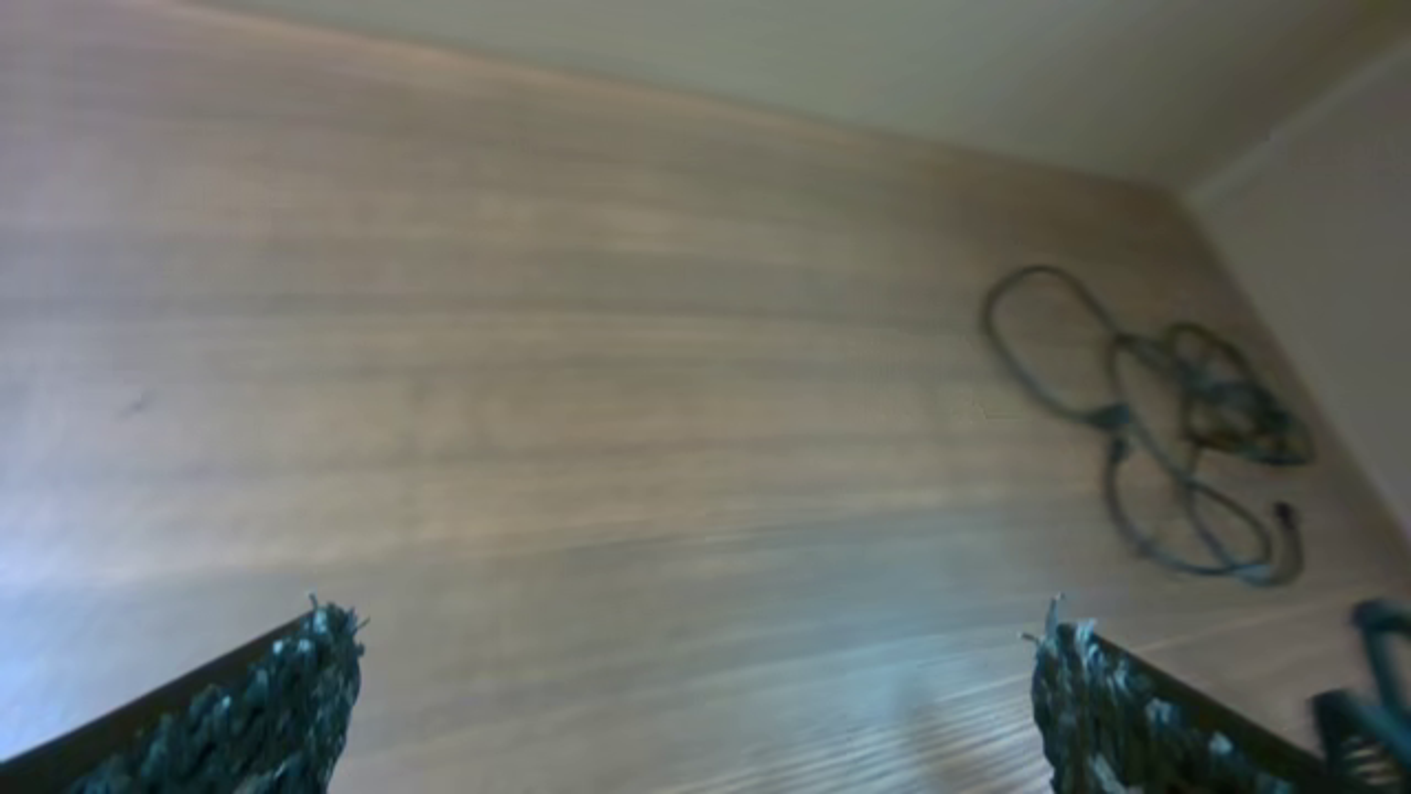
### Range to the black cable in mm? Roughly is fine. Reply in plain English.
Measured from the camera, the black cable is 706 millimeters away.

